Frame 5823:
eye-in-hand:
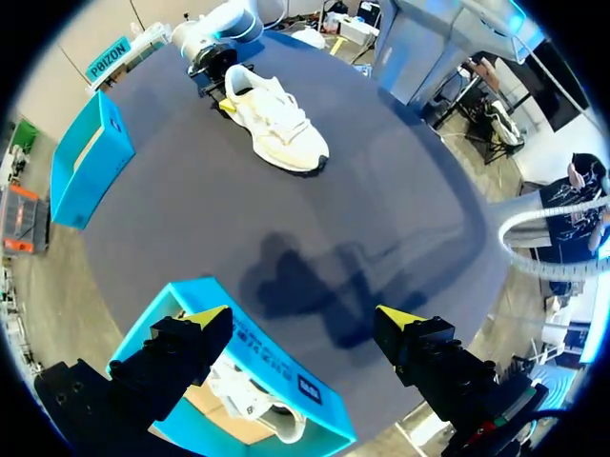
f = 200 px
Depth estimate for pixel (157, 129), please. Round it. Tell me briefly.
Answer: About 38 centimetres from the camera.
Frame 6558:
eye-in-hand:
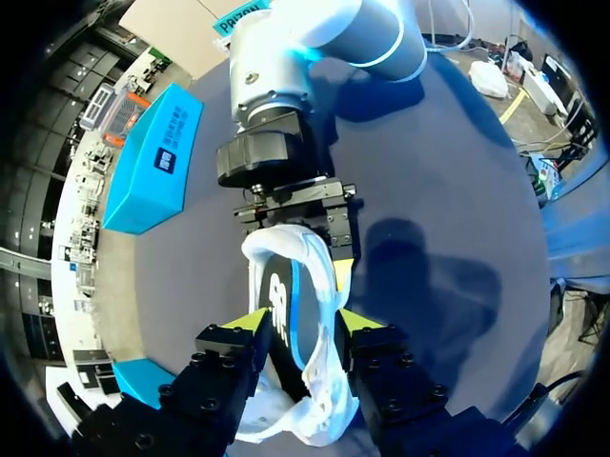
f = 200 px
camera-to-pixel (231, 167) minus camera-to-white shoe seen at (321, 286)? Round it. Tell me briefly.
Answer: About -3 centimetres.
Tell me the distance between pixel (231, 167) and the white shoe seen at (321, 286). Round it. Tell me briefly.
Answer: ~11 centimetres
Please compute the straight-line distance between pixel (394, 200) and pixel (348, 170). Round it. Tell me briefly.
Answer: Roughly 7 centimetres in a straight line.
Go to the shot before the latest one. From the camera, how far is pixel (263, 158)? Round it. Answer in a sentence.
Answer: It's about 38 centimetres away.
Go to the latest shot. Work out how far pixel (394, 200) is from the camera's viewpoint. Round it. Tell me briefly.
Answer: Roughly 23 centimetres from the viewpoint.
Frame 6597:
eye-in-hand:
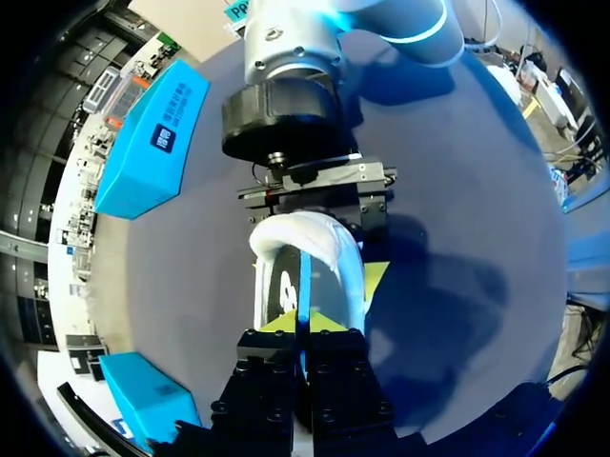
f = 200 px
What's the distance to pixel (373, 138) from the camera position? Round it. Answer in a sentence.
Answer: I'd say 21 centimetres.
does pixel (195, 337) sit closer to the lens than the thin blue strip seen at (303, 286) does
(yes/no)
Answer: no
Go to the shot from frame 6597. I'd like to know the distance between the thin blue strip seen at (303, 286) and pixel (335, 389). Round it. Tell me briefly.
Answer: About 6 centimetres apart.
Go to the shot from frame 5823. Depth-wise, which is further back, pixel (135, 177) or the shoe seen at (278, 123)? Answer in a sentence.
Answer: The more distant is pixel (135, 177).
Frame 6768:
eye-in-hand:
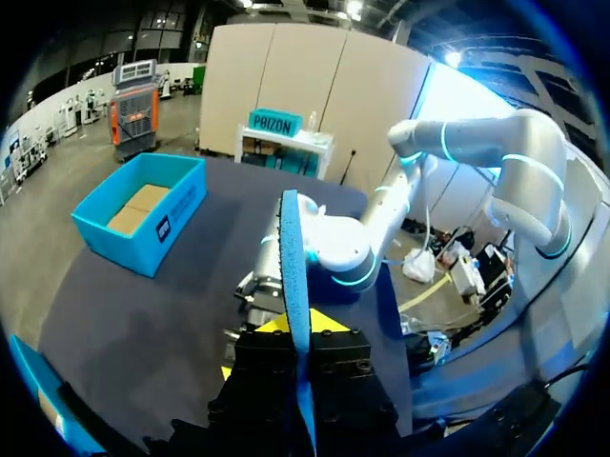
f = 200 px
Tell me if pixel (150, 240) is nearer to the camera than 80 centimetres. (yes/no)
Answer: yes
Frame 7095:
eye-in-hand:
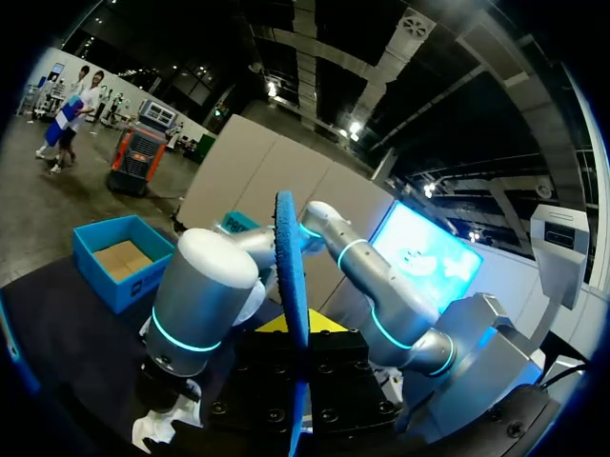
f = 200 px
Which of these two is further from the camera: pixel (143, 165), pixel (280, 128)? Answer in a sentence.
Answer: Pixel (280, 128) sits farther back.
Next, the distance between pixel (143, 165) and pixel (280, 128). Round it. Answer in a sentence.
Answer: The distance is about 594 centimetres.
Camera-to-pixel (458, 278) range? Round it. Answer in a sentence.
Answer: Pixel (458, 278) sits about 138 centimetres away.
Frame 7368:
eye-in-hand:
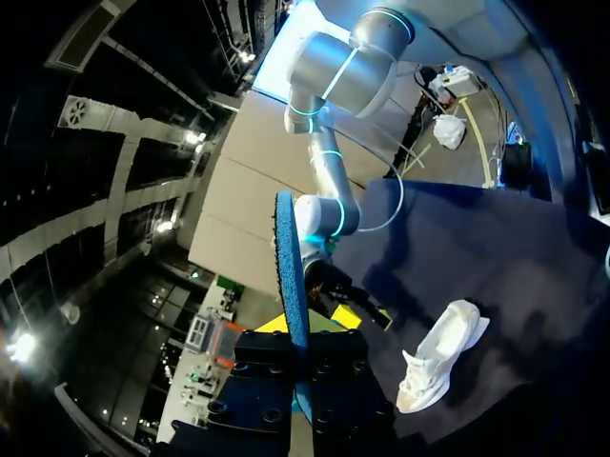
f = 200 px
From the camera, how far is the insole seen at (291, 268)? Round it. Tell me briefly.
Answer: About 8 centimetres.
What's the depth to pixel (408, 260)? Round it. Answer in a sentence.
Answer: Pixel (408, 260) sits about 58 centimetres away.
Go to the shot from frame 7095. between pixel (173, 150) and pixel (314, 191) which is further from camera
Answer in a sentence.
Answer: It would be pixel (173, 150).
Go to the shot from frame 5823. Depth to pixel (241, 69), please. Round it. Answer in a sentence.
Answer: Pixel (241, 69) sits about 30 centimetres away.
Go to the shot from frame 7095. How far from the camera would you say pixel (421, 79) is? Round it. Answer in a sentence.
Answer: I'd estimate 259 centimetres.
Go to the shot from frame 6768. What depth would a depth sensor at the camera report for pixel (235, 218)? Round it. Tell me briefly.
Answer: 60 centimetres, roughly.
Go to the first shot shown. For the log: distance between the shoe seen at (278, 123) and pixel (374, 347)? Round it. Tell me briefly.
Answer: Straight line: 46 centimetres.
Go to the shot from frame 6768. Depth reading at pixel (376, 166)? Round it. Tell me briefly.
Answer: Close to 190 centimetres.
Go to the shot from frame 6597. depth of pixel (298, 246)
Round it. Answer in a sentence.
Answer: The depth is 10 centimetres.
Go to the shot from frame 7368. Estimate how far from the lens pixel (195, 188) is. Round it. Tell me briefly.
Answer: Roughly 659 centimetres.
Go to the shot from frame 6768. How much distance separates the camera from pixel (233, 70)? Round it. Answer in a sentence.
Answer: Its depth is about 161 centimetres.
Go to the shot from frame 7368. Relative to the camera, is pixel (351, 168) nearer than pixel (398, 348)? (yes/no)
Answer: no
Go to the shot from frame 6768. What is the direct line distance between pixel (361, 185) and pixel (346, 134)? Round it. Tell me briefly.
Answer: 57 centimetres
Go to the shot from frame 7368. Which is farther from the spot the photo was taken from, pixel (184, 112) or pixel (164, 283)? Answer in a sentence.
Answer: That would be pixel (164, 283).
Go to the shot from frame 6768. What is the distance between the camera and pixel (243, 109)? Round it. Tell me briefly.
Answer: Somewhere near 191 centimetres.
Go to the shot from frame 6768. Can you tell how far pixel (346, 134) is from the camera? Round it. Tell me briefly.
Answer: Depth: 181 centimetres.
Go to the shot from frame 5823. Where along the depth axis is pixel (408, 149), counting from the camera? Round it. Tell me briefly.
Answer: Roughly 41 centimetres.
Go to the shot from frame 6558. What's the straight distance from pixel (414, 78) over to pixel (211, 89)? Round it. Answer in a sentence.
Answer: I'd say 60 centimetres.
